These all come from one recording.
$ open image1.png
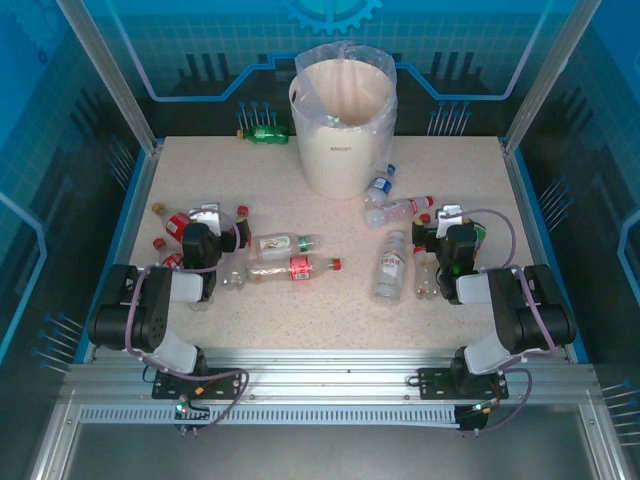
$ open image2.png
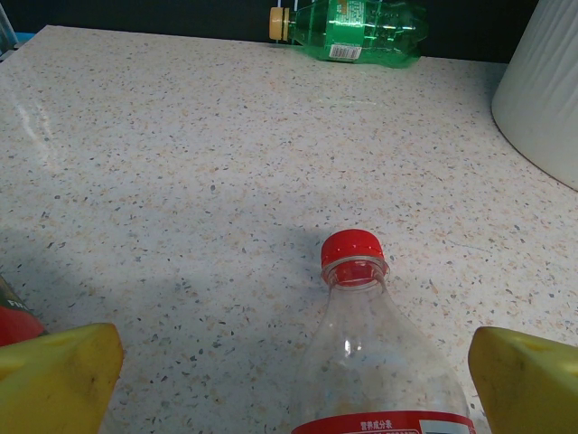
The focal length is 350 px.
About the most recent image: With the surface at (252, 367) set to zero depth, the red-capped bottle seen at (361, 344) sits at -0.031 meters.
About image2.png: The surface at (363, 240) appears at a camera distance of 0.165 meters.
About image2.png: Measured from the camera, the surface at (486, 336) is 0.086 meters away.
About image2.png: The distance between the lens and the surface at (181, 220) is 0.220 meters.
